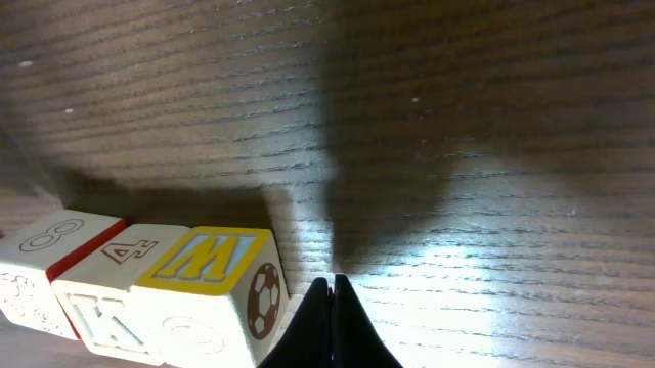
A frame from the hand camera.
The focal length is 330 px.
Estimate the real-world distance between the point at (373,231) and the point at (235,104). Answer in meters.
0.051 meters
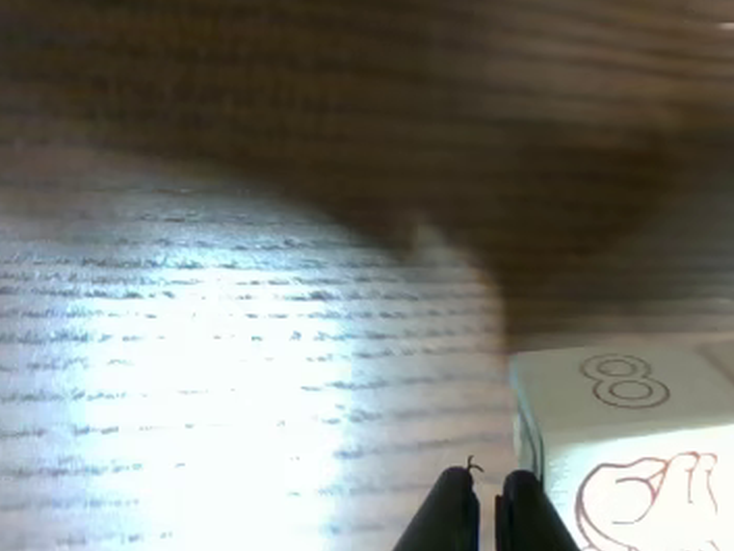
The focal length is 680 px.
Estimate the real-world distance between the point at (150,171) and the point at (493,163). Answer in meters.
0.053 meters
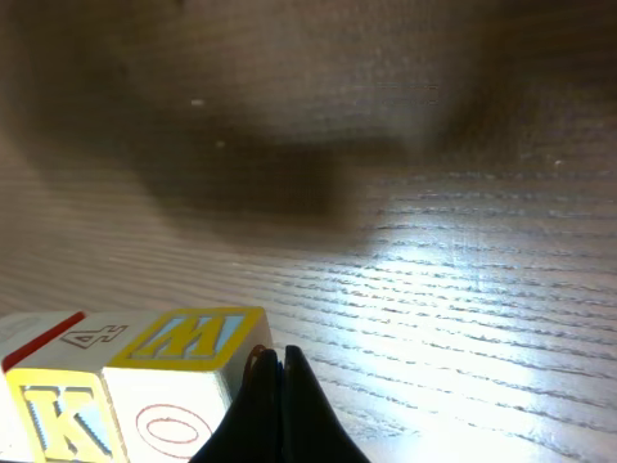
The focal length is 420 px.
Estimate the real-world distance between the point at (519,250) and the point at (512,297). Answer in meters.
0.015 meters
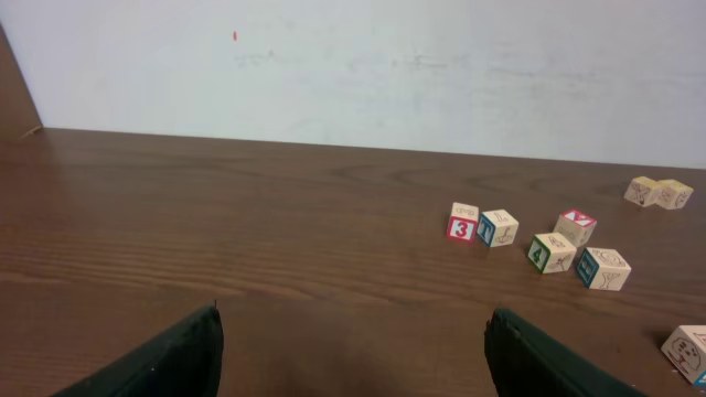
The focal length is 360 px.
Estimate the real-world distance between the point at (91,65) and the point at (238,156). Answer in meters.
0.292 meters
